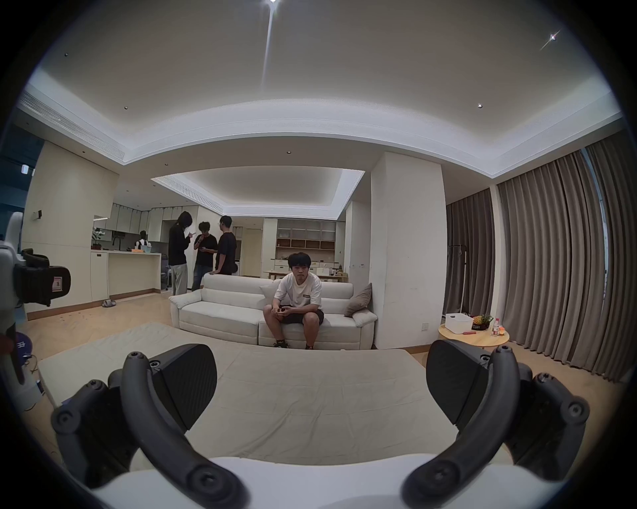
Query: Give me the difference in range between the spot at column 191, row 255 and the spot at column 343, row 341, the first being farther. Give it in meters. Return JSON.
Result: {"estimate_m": 2.45}
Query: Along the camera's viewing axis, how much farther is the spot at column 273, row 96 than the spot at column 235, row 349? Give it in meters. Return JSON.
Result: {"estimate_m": 0.49}
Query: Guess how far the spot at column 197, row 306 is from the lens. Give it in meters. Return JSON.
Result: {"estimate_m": 2.21}
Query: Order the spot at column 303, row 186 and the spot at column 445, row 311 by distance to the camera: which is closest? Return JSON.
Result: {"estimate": "spot at column 445, row 311"}
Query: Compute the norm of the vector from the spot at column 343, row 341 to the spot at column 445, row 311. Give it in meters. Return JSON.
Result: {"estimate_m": 2.68}
